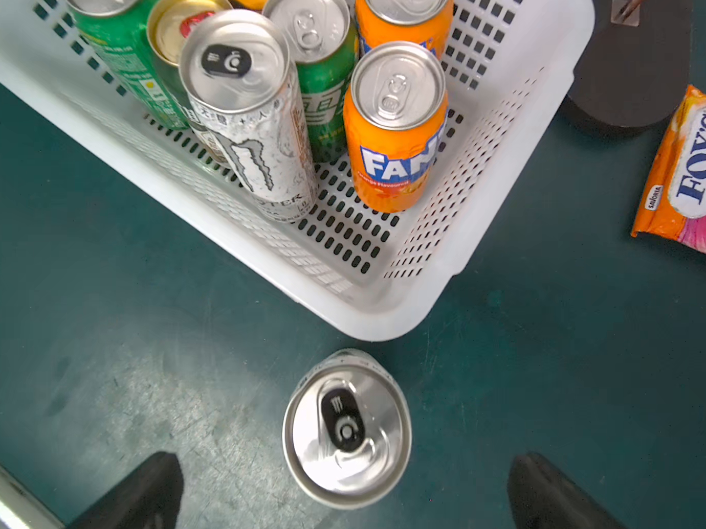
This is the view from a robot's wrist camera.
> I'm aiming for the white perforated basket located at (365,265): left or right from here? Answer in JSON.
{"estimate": "right"}
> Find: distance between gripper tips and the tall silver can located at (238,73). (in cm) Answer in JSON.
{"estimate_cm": 17.0}
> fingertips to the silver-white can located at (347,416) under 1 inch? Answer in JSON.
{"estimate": false}
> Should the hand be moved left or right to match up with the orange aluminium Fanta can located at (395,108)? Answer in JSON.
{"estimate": "right"}
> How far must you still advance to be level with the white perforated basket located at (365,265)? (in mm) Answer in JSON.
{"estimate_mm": 220}
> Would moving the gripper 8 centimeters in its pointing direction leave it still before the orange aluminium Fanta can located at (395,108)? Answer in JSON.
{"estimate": true}
